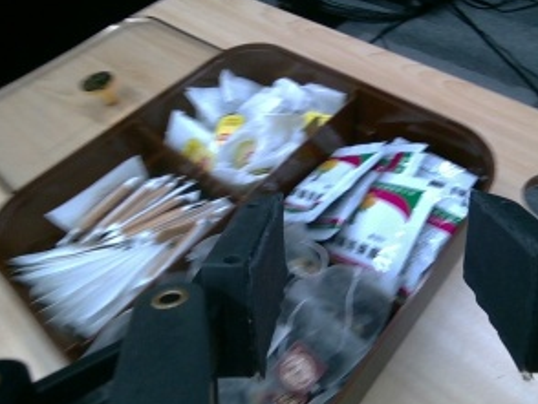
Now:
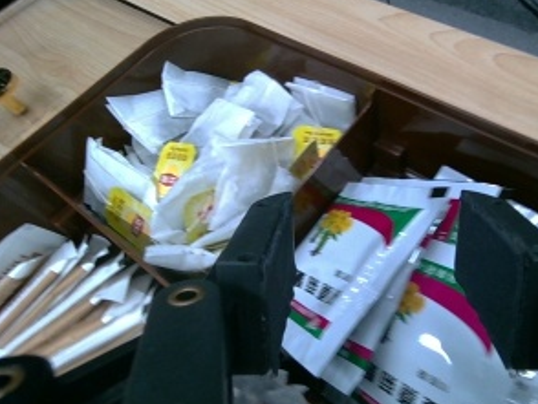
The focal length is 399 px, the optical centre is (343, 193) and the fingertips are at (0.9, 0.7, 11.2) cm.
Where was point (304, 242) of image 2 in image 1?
[307, 177]
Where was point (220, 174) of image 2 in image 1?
[259, 132]
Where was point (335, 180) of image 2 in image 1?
[329, 145]
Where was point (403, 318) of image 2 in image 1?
[362, 211]
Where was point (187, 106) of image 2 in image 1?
[236, 97]
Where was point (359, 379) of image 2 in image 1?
[331, 235]
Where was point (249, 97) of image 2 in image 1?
[278, 92]
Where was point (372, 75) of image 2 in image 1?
[356, 80]
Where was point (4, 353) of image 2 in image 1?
[121, 226]
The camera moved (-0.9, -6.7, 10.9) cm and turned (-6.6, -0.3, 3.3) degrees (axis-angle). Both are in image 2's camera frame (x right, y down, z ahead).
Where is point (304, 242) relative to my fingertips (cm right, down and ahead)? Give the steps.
In image 1: (307, 177)
Lens distortion: small
Without the rotation = (307, 177) rotated by (6.6, 0.3, -3.3) degrees = (307, 133)
Parallax in y = 133 - 242 = -109 px
Pixels from centre = 133 - 193 = -60 px
Depth = (focal length × move down - pixels from centre × move ahead) / parallax = (399 × (-6.7) - (-60) × 10.9) / (-109) = (-2673.3 - (-654)) / (-109) = -2019.3 / (-109) = 18.5 cm
Right of the camera = (x - centre x) × depth / focal length = (304 - 343) × 18.5 / 399 = -1.8 cm
Down from the camera = (y - centre y) × depth / focal length = (242 - 193) × 18.5 / 399 = 2.3 cm
Offset = (right, down, depth) - fingertips = (-1.8, 2.3, 18.5) - (0.9, 0.7, 11.2) = (-2.7, 1.6, 7.3) cm
Between the fingers? no
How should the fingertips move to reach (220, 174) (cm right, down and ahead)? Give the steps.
In image 1: (259, 132)
Lens distortion: small
Without the rotation = (259, 132) rotated by (6.6, 0.3, -3.3) degrees = (254, 89)
Parallax in y = 89 - 174 = -85 px
Pixels from centre = 89 - 193 = -104 px
Depth = (focal length × move down - pixels from centre × move ahead) / parallax = (399 × (-6.7) - (-104) × 10.9) / (-85) = (-2673.3 - (-1133.6)) / (-85) = -1539.7 / (-85) = 18.1 cm
Right of the camera = (x - centre x) × depth / focal length = (220 - 343) × 18.1 / 399 = -5.6 cm
Down from the camera = (y - centre y) × depth / focal length = (174 - 193) × 18.1 / 399 = -0.9 cm
Offset = (right, down, depth) - fingertips = (-5.6, -0.9, 18.1) - (0.9, 0.7, 11.2) = (-6.5, -1.6, 6.9) cm
Between the fingers? no
